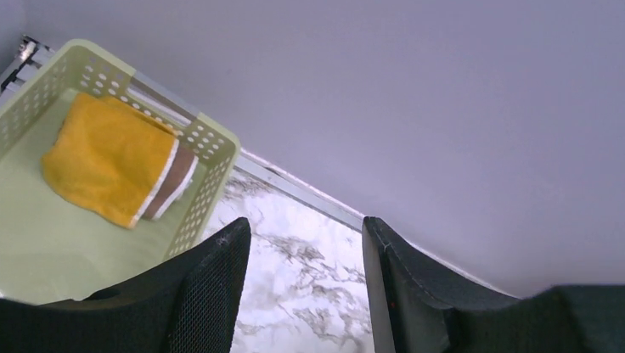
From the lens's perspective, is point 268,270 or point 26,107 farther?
point 268,270

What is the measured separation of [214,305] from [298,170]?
1.622 ft

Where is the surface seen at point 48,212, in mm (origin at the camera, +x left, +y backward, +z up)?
(276, -390, -38)

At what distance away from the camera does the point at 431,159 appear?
492 mm

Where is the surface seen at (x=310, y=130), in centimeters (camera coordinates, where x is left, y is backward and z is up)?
(0.3, -49.5, 6.2)

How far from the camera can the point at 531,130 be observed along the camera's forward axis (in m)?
0.403

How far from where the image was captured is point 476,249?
0.711 meters

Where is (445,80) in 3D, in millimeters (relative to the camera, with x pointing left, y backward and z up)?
(-135, -371, 98)

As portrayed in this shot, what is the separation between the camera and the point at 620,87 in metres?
0.332

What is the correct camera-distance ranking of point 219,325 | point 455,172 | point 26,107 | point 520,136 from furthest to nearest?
point 455,172 → point 520,136 → point 26,107 → point 219,325

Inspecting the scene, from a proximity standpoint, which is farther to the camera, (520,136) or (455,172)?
(455,172)

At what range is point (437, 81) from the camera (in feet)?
1.233

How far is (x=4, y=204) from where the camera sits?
1.217 feet

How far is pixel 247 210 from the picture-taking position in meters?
0.536

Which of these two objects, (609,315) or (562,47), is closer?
(609,315)

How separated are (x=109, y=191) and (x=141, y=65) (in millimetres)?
159

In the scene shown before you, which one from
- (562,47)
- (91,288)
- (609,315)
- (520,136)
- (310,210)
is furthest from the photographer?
(310,210)

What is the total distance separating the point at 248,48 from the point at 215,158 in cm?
14.9

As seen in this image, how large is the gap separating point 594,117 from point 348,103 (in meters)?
0.258

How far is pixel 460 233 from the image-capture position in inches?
26.26

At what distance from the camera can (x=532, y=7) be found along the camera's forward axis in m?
0.288

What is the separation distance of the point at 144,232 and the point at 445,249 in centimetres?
56.1

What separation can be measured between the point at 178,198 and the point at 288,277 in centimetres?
19.5
